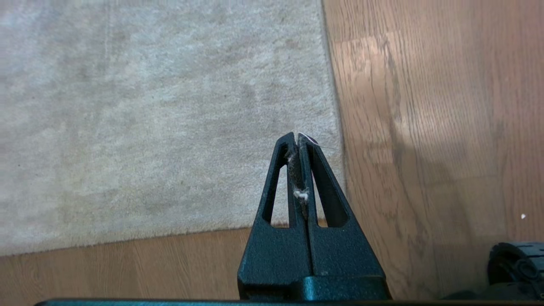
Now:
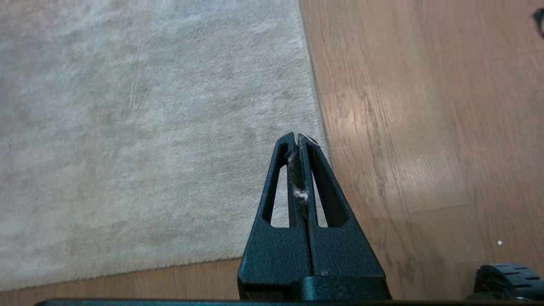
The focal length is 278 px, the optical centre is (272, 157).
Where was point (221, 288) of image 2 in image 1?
[222, 258]
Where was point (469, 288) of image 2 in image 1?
[483, 263]
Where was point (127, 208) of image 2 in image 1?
[117, 175]
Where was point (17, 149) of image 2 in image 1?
out of view
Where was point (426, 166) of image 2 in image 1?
[450, 131]
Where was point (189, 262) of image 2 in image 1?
[187, 231]
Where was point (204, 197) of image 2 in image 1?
[199, 164]
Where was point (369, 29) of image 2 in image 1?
out of view
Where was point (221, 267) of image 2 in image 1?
[221, 237]
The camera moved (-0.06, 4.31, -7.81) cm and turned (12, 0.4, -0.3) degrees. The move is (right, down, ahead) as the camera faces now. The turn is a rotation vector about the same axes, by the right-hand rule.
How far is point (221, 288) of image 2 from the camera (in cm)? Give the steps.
Same point in image 1: (222, 258)
Lens distortion: small
Without the rotation = (222, 258) rotated by (-12, -0.4, 0.3) degrees = (214, 330)
Shift in y = 330 - 288 = 42 px
Pixels from centre = 330 - 157 = 173 px
Depth = (focal length * move down - pixels from centre * move ahead) / shift = (278 * 4.31 - 173 * (-7.81)) / 42 = (1198.18 - (-1351.13)) / 42 = 2549.31 / 42 = 60.7 cm
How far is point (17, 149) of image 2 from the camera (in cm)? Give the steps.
Same point in image 1: out of view, so can't triangulate
Depth: about 74.7 cm
